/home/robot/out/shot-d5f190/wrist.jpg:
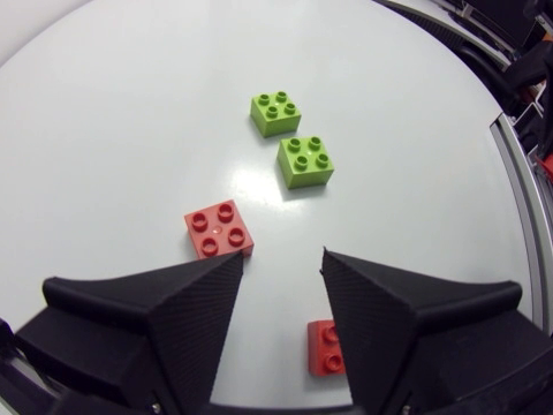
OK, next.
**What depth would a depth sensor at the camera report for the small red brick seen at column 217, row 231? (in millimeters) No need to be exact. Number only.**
143

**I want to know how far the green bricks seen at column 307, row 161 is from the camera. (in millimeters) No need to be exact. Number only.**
172

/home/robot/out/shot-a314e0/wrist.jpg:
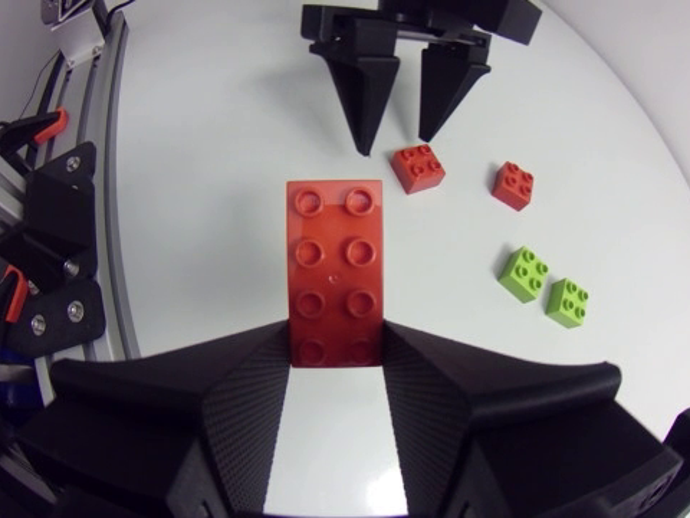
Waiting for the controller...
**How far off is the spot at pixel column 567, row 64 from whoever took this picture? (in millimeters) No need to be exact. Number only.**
385

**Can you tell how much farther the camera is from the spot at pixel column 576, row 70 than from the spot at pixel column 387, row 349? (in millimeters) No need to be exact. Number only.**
284

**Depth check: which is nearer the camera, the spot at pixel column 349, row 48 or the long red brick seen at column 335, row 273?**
long red brick seen at column 335, row 273

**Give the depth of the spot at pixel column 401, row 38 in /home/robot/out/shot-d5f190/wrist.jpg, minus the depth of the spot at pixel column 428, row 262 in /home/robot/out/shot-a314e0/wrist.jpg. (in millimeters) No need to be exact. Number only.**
166

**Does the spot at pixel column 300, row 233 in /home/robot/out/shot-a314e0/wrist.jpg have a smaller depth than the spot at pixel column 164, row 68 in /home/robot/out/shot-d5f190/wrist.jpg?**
yes

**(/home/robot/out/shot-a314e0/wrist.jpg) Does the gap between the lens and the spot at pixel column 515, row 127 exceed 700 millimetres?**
no

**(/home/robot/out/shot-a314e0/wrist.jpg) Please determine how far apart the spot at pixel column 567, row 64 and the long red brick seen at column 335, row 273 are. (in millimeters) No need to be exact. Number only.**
572

